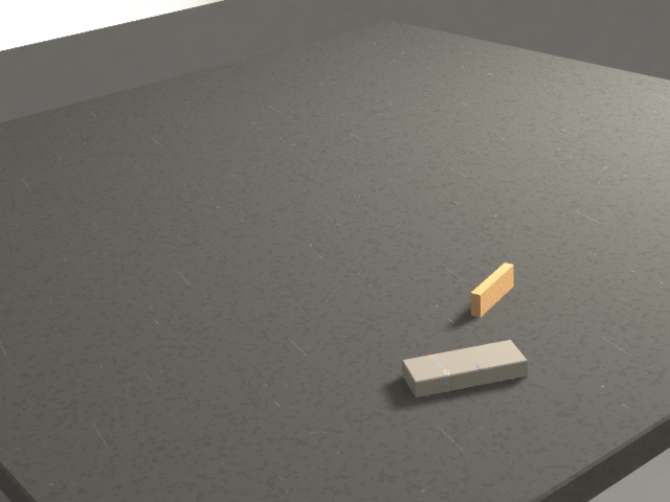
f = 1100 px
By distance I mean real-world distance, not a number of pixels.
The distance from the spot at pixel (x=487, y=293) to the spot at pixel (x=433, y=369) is 125 millimetres.
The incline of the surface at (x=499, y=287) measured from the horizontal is 90°.
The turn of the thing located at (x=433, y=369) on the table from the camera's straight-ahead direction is 78°.
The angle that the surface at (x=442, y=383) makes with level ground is 89°.
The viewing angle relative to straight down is 65°.
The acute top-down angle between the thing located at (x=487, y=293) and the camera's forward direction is 36°.
